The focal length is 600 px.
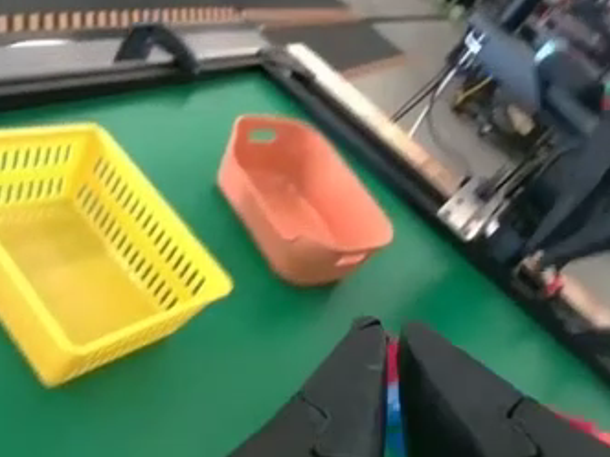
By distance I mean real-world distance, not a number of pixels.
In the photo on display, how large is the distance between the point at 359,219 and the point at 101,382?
275 mm

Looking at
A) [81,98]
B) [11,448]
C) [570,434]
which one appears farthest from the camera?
[81,98]

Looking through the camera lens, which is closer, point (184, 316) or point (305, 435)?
point (305, 435)

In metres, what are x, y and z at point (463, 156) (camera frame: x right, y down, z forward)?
(0.910, -0.407, 3.362)

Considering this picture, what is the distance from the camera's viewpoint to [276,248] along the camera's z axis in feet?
1.590

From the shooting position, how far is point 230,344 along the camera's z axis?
0.415 metres

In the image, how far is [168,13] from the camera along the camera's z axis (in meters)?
2.775

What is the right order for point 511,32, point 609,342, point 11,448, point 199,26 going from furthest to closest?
point 199,26, point 511,32, point 609,342, point 11,448

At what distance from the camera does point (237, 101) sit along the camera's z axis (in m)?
0.673

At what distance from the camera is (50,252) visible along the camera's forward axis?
391mm

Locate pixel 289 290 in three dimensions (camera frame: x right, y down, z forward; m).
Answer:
(-0.012, 0.051, 0.488)

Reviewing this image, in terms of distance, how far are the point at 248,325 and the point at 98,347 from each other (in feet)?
0.504

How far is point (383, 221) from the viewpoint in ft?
1.730

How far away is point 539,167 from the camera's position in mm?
638

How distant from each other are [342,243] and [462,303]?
16.8 cm

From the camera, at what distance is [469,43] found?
1137 mm

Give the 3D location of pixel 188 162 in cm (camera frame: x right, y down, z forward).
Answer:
(-10.4, -5.9, 54.4)

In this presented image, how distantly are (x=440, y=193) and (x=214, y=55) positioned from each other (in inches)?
12.65

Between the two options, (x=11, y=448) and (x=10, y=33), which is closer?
(x=11, y=448)

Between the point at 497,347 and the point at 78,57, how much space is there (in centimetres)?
201.7

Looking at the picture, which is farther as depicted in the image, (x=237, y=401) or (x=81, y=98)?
(x=81, y=98)

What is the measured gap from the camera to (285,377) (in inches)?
16.44

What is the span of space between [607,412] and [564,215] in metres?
0.406
